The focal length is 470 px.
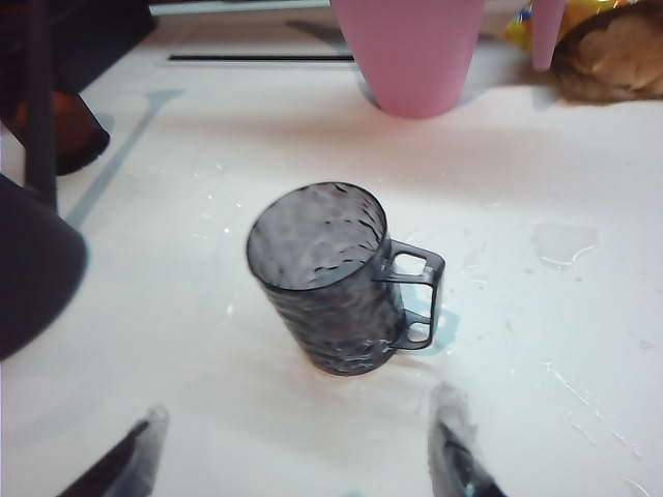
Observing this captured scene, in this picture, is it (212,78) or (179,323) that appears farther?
(212,78)

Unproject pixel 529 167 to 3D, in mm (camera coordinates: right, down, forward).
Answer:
(153, -64, 377)

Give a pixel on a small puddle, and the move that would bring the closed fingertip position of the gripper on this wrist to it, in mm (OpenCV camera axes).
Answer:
(565,243), offset (164, -39, 227)

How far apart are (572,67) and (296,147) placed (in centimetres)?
26.4

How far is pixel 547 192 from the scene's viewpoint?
14.00 inches

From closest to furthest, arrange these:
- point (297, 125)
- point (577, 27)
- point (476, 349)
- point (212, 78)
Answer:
point (476, 349) < point (577, 27) < point (297, 125) < point (212, 78)

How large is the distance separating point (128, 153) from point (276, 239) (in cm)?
34.5

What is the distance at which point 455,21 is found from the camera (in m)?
0.363

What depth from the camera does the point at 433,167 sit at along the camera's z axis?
1.322 feet

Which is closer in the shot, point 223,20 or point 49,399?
point 49,399

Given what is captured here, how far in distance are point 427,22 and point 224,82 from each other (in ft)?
1.023

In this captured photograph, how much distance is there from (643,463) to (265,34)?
0.633 meters

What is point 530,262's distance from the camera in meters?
0.319

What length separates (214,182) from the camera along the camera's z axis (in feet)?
1.511

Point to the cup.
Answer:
(326, 281)

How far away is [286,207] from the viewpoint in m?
0.273

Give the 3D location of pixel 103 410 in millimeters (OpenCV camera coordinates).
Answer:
(-160, 112, 323)

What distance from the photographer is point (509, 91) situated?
445 mm

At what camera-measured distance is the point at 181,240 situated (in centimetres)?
41.7
